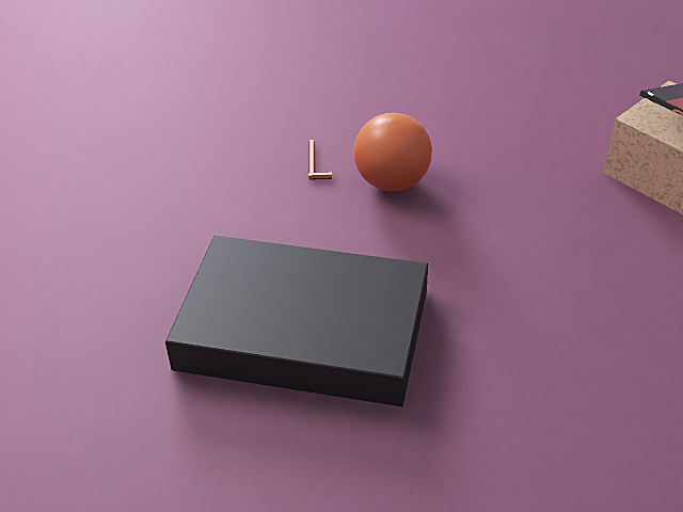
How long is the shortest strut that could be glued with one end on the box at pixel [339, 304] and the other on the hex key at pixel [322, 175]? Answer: 3.9 inches
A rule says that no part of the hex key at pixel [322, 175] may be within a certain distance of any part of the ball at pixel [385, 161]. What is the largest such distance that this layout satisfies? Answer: 0.9 inches
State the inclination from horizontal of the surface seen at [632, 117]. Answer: 0 deg
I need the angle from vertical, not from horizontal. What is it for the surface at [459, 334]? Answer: 90 deg
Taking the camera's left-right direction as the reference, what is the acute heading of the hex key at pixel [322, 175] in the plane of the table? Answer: 88 deg
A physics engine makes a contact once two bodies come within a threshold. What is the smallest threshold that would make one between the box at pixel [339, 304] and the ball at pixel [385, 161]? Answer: 3.2 inches
